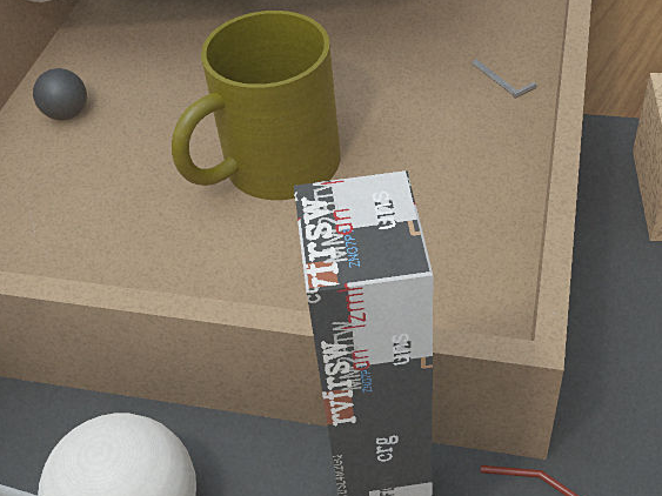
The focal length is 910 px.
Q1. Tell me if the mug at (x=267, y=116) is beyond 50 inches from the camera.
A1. nope

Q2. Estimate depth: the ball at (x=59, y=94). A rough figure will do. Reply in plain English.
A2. From where the picture was taken, the ball at (x=59, y=94) is about 24 inches away.

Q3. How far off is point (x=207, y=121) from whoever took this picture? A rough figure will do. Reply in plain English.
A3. In camera coordinates, point (x=207, y=121) has a depth of 24 inches.

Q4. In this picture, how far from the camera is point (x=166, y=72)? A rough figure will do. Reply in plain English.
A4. Point (x=166, y=72) sits 26 inches from the camera.

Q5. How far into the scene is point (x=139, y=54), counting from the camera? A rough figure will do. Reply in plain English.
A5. The camera's distance to point (x=139, y=54) comes out to 27 inches.

